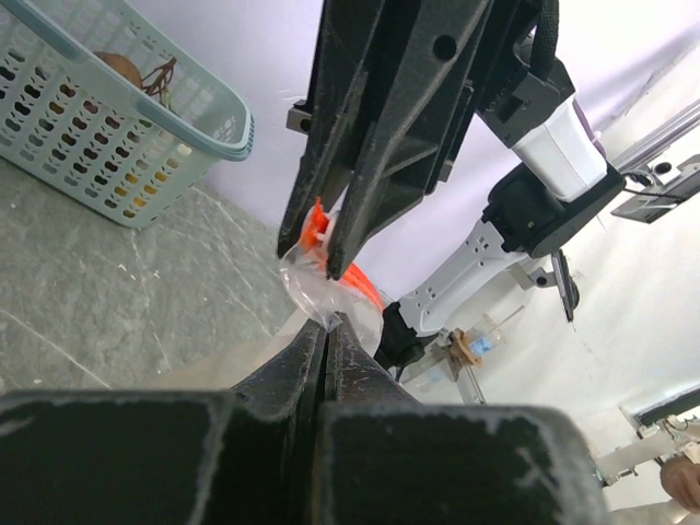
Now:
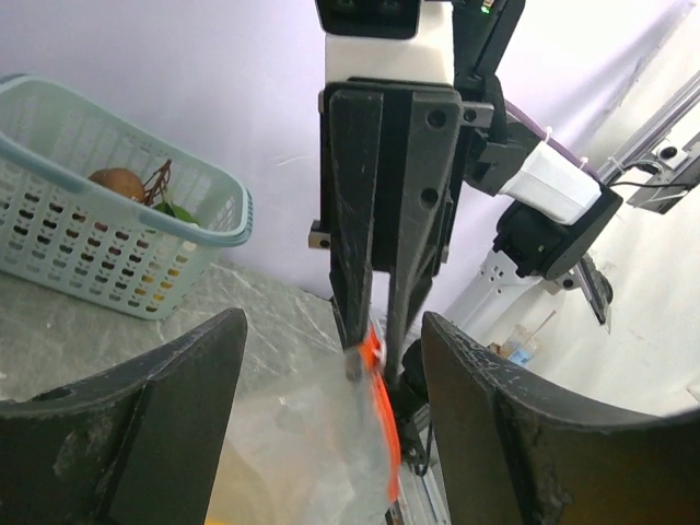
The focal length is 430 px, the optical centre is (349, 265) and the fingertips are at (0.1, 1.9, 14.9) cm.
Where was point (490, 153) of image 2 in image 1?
[527, 88]
